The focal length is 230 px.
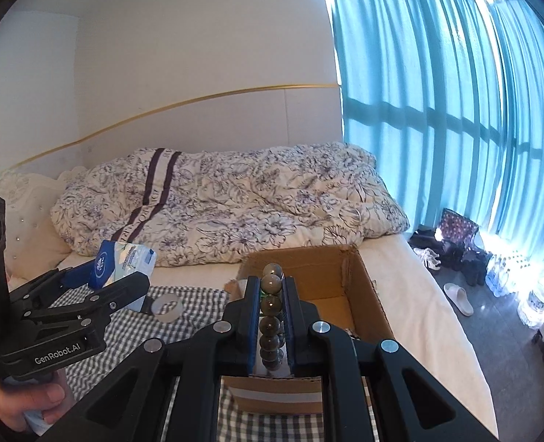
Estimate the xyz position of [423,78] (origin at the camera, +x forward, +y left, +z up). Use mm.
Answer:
(1039, -1020, 962)

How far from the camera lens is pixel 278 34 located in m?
0.999

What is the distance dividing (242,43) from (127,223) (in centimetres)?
117.9

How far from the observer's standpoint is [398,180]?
1390mm

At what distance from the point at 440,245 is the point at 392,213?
1.171 meters

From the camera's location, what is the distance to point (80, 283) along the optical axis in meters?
0.151

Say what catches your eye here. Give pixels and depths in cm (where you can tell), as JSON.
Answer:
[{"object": "round silver disc", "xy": [166, 305]}, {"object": "flowered duvet", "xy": [234, 206], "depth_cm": 88.3}, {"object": "cardboard box", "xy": [366, 290], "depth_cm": 34.6}, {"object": "dark bead bracelet", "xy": [271, 308]}]

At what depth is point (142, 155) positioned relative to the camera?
997 millimetres

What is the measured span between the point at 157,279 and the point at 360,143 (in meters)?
1.360

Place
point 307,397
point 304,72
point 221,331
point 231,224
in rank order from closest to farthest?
point 221,331 → point 307,397 → point 231,224 → point 304,72

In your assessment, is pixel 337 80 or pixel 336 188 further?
pixel 337 80

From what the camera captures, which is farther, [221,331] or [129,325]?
[129,325]

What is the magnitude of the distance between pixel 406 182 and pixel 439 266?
25.51 inches

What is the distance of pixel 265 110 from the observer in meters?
1.216

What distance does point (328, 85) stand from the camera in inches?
44.09

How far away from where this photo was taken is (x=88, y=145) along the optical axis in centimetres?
134.2

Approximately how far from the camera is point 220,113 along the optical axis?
123.2 cm

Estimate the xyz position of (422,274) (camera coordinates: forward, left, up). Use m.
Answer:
(0.499, -0.405, -0.141)
